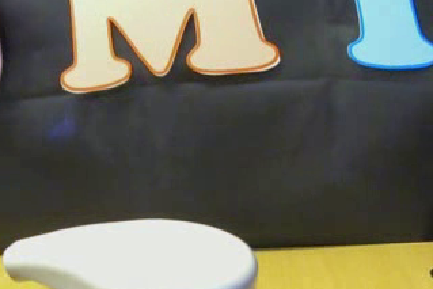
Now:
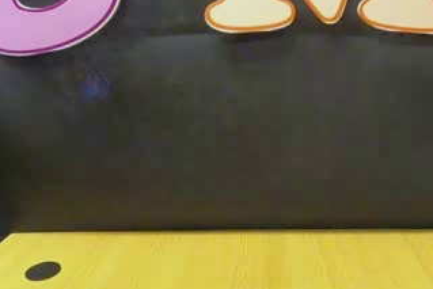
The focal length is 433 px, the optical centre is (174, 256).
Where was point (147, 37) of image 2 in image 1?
[22, 100]
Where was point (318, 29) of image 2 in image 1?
[153, 81]
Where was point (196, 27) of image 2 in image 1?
[56, 90]
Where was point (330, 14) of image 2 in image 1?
[161, 67]
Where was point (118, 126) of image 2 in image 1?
[8, 171]
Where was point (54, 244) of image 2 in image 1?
out of view
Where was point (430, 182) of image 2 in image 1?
[270, 203]
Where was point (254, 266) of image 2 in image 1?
hidden
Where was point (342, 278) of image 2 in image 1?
hidden
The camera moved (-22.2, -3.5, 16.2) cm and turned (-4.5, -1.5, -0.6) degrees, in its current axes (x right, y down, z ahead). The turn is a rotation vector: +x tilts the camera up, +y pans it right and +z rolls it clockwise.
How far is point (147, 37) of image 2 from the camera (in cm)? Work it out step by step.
Match in image 1: (22, 100)
Lens distortion: too large to triangulate
Estimated depth ≈ 55.3 cm
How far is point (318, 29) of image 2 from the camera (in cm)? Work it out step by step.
Match in image 1: (153, 81)
Lens distortion: too large to triangulate
Estimated depth ≈ 52.6 cm
